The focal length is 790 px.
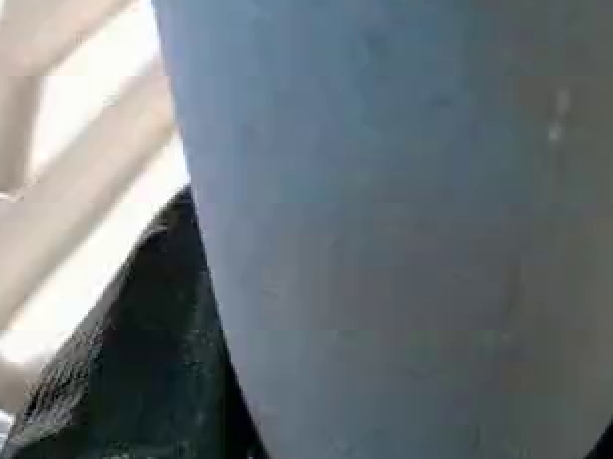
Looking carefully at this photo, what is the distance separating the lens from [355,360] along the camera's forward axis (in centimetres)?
6.3

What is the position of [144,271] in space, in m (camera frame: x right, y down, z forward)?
(-0.015, 0.004, 0.079)

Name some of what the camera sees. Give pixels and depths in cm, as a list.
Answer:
- leg [444,60]: 4.3 cm

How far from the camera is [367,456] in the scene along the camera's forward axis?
2.82 inches

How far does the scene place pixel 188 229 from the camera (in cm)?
8.3

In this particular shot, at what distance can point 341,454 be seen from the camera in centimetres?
7.3

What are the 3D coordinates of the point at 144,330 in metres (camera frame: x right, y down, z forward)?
(-0.014, 0.009, 0.073)

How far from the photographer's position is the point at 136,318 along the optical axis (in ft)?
0.243

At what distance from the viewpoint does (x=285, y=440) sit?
3.02 inches

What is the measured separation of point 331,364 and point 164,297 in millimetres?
19

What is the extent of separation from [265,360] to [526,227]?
28mm

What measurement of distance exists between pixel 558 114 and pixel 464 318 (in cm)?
1.8

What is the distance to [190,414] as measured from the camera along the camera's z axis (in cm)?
6.7

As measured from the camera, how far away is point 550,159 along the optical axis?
0.156 ft
